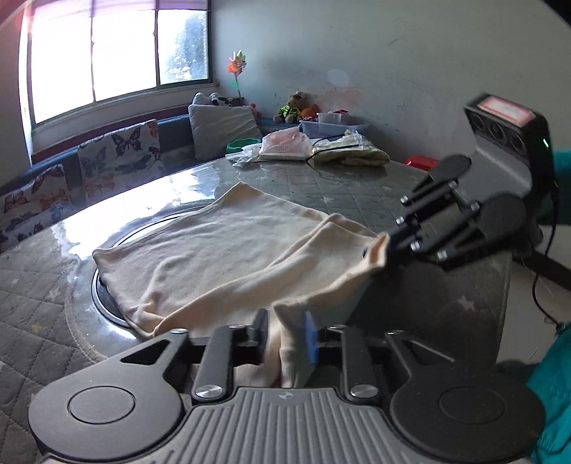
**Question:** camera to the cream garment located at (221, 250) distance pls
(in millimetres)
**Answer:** 315

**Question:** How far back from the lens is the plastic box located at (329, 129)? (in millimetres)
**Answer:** 1632

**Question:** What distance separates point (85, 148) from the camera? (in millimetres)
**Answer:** 1246

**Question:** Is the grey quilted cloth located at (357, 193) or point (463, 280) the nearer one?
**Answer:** point (463, 280)

